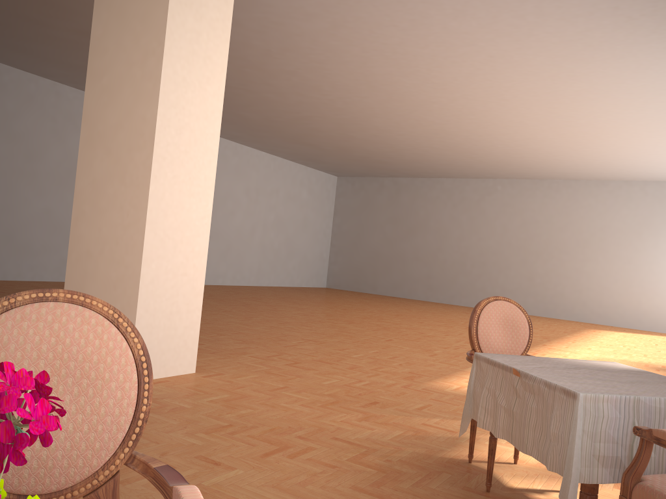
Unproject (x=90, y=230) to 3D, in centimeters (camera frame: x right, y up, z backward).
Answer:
(-191, 21, -452)

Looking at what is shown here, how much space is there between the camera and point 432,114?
1103 cm

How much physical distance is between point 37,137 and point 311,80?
567 cm

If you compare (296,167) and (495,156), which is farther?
(296,167)

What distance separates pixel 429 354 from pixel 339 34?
4308 mm

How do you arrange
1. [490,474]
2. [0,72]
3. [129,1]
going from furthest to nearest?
[0,72]
[129,1]
[490,474]

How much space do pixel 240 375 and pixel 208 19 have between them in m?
2.88

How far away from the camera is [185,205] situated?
4.49 m

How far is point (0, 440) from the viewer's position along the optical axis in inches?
9.9

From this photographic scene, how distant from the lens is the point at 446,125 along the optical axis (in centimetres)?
1174

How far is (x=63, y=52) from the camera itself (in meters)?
9.56

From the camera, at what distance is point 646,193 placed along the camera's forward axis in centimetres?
1549

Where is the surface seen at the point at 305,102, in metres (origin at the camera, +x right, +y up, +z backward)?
(-0.53, 2.98, -11.12)

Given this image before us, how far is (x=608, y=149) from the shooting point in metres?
12.4

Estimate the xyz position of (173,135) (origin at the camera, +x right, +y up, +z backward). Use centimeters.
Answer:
(-120, 91, -433)

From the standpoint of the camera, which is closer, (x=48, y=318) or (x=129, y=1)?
(x=48, y=318)

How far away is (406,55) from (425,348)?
4.08m

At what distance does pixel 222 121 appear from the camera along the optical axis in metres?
13.5

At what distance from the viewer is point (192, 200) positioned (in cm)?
455

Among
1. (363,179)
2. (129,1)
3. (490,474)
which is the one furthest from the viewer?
(363,179)

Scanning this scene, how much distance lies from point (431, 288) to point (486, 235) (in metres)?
2.44

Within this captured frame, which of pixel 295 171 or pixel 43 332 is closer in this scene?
pixel 43 332

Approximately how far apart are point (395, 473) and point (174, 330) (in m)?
2.29
